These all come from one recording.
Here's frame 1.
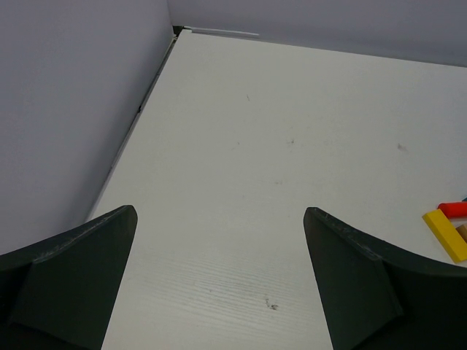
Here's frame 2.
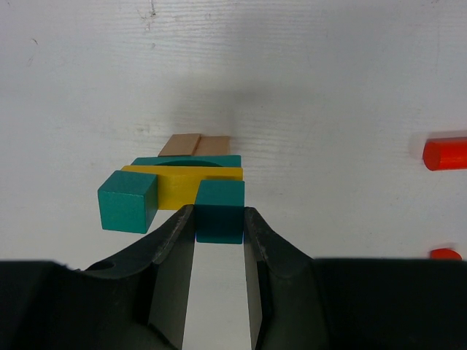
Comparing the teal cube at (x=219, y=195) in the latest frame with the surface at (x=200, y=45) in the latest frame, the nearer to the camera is the teal cube at (x=219, y=195) in the latest frame.
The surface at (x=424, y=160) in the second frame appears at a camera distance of 24.4 cm.
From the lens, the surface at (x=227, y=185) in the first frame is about 46.0 cm away.
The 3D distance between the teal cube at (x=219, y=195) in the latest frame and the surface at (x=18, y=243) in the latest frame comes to 28.6 cm.
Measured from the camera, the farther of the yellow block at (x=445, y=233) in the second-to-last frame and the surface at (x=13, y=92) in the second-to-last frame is the yellow block at (x=445, y=233) in the second-to-last frame.
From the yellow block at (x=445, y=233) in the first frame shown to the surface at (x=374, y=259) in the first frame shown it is 42.3 cm.
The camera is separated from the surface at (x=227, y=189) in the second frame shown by 15.0 cm.
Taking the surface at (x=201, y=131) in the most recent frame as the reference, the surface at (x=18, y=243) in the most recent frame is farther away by 6.4 cm.
